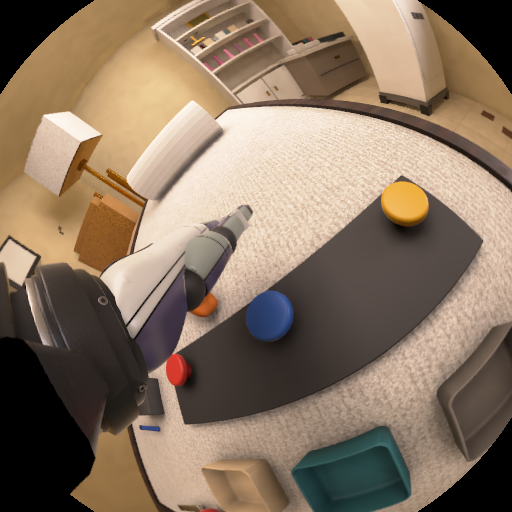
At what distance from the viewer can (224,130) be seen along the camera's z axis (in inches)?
30.11

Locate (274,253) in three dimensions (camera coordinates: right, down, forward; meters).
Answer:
(0.025, -0.003, 0.249)

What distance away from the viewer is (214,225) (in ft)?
0.486

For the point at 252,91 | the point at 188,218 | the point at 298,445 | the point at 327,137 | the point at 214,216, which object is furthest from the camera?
the point at 252,91

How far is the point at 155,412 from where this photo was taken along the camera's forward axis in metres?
0.221

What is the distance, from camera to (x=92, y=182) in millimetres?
2164

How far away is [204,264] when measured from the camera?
87mm

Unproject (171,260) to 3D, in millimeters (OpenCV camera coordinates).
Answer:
(-37, 2, 73)

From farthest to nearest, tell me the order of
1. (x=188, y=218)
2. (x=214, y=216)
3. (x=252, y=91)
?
1. (x=252, y=91)
2. (x=188, y=218)
3. (x=214, y=216)

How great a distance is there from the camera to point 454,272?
0.093m

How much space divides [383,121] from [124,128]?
339.7cm

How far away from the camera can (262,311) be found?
0.175 metres

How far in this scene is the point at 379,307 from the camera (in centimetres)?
13.2

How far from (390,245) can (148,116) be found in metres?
3.374

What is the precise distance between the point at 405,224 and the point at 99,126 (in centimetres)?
369.0

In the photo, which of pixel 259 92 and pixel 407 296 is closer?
pixel 407 296

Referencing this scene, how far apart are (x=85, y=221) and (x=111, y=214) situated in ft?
1.221

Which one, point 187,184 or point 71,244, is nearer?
point 187,184

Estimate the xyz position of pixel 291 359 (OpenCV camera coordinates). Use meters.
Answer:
(0.036, 0.104, 0.160)

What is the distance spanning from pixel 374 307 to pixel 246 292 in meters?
0.165

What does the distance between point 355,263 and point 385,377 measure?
11.7 cm

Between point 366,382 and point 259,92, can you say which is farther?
point 259,92

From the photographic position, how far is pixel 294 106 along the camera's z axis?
1.465ft
